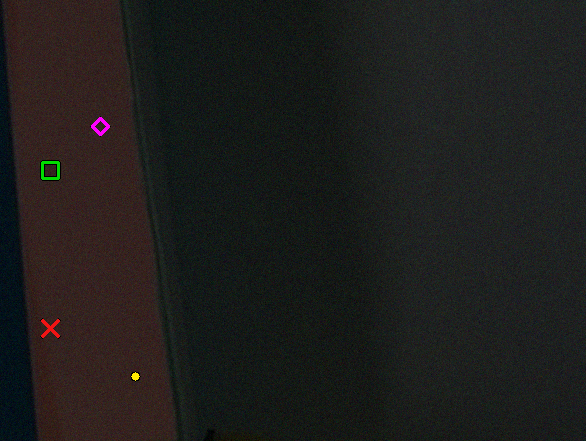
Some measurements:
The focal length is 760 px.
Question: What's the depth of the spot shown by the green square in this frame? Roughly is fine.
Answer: Depth: 44 centimeters.

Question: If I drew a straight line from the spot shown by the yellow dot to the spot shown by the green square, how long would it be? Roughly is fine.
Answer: The distance is about 15 centimeters.

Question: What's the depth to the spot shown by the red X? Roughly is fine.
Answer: Estimated at 46 centimeters.

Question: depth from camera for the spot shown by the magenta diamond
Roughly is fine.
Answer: 44 centimeters, roughly.

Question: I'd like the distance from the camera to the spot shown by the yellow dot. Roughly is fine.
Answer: Roughly 49 centimeters.

